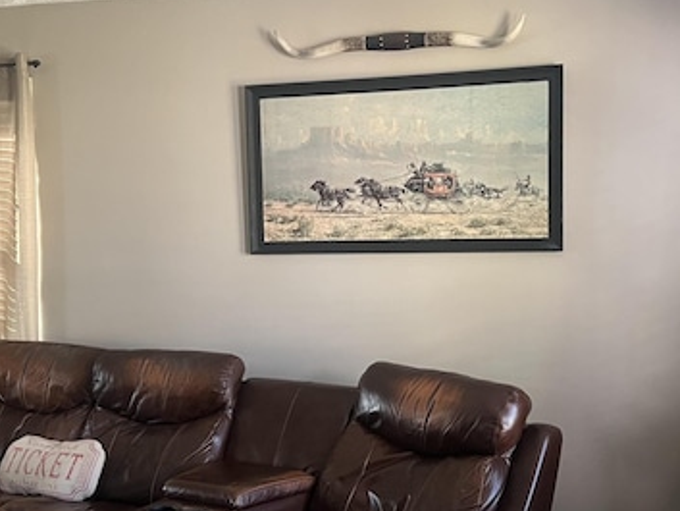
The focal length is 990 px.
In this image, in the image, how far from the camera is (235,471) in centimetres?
345

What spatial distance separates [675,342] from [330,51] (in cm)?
177

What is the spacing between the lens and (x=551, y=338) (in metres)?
3.76

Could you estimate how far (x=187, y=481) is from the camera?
3308mm

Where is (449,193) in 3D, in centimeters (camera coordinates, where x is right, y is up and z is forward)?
(43, 24, 387)

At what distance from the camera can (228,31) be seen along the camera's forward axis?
13.9ft

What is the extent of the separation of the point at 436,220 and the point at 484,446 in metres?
1.12

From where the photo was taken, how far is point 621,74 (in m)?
3.66

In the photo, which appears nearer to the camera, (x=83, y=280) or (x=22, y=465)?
(x=22, y=465)

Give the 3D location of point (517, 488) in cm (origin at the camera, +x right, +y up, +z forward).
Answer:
(55, -72, 302)

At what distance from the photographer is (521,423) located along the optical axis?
3.09 meters

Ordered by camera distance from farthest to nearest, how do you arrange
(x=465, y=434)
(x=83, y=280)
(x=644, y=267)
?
(x=83, y=280) > (x=644, y=267) > (x=465, y=434)

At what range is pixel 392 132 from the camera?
13.0 ft

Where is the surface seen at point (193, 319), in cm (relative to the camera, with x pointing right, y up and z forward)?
(-64, -28, 434)

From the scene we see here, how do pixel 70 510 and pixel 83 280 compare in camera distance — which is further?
pixel 83 280

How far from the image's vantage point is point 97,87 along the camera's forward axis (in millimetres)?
4478

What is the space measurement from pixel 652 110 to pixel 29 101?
2.70 metres

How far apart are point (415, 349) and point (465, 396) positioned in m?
0.83

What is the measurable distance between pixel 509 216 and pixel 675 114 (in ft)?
2.34

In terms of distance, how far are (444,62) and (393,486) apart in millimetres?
1674

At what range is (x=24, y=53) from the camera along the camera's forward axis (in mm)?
4590

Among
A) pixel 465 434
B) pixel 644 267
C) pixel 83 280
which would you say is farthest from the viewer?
pixel 83 280
